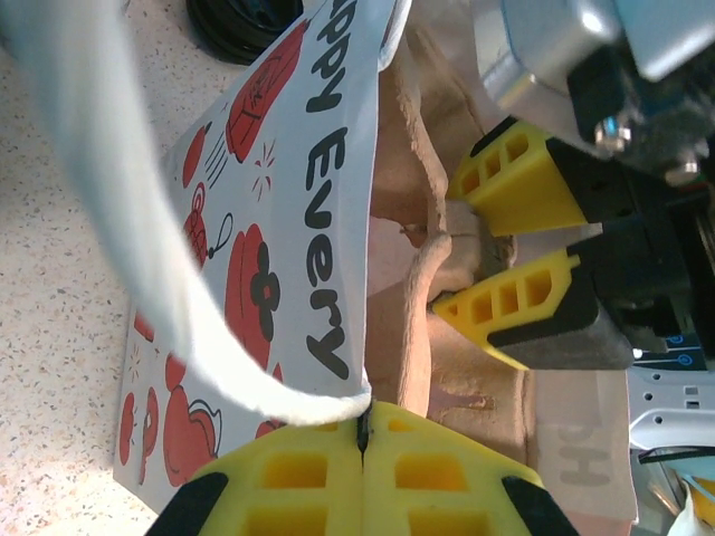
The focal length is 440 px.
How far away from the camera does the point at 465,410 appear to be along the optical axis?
0.19 metres

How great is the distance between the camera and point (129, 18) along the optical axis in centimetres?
35.8

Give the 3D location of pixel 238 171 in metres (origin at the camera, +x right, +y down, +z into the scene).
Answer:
(-0.039, -0.032, 0.144)

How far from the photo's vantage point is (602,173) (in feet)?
0.47

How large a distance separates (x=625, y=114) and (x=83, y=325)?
1.076 feet

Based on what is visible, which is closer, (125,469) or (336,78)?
(336,78)

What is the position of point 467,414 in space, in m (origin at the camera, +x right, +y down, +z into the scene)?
(0.049, 0.065, 0.191)

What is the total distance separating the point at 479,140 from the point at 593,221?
0.177 ft

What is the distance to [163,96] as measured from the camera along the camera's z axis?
362 mm

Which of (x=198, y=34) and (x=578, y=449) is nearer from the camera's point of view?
(x=578, y=449)

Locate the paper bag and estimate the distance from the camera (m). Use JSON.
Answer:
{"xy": [279, 279], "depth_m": 0.112}

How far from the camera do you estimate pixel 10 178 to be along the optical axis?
0.949ft

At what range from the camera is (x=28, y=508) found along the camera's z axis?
258mm

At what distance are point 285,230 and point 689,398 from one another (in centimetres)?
36.3

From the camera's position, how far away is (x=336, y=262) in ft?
0.31

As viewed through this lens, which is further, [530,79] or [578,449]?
[578,449]

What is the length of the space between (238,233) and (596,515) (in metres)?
0.16

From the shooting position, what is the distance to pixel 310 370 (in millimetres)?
98
